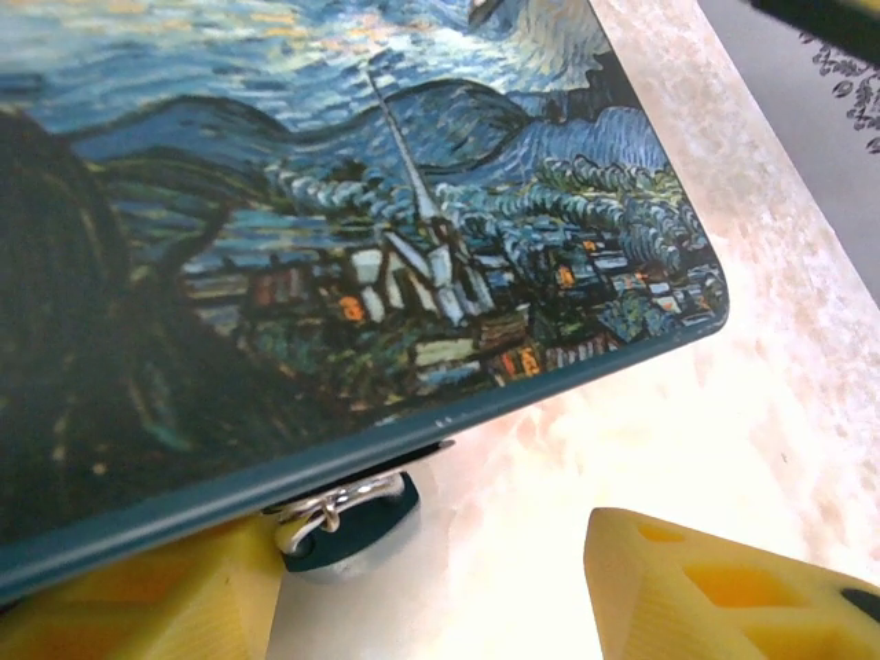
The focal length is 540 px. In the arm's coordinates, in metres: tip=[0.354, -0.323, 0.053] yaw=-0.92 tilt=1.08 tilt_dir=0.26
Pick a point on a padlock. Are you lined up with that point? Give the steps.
Padlock: pixel (341, 510)
Spot straight below the gripper: (395, 540)
Error right in the picture ≈ -0.016 m
Error up in the picture ≈ 0.002 m
Picture right, in the arm's axes = (cos(yaw), sin(yaw)) = (cos(-0.92), sin(-0.92)) = (0.606, -0.796)
Picture up, in the arm's axes = (-sin(yaw), cos(yaw)) = (0.796, 0.606)
Move = error right · picture right + error up · picture up = -0.016 · (0.606, -0.796) + 0.002 · (0.796, 0.606) = (-0.008, 0.014) m
Goal = tip + move = (0.354, -0.323) + (-0.008, 0.014) = (0.346, -0.309) m
Length of the move = √((-0.008)² + 0.014²) = 0.016 m
Lined up (within 0.02 m)? 0.016 < 0.02, so yes
